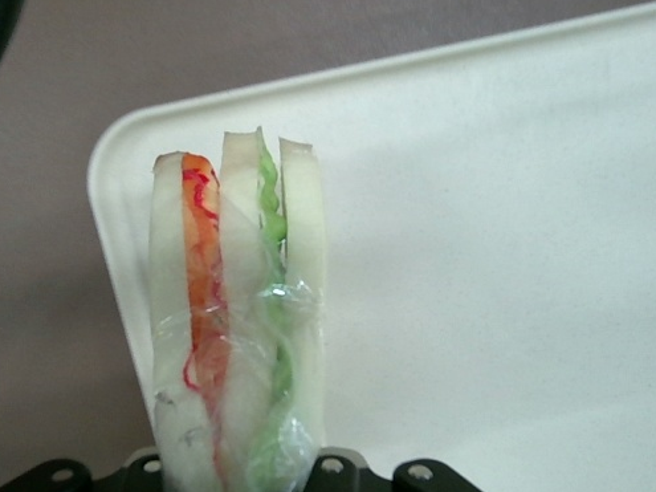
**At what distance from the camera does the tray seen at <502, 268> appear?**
Close to 24.8 cm.

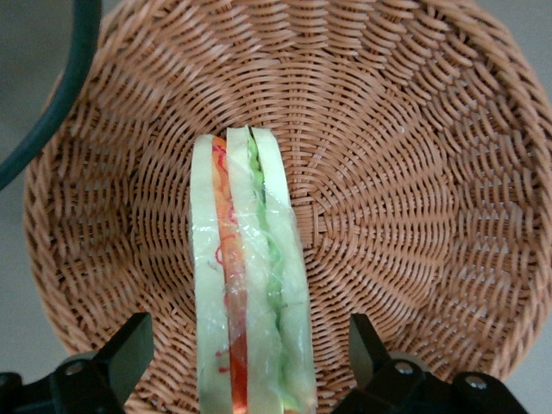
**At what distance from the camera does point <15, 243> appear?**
Close to 23.7 cm.

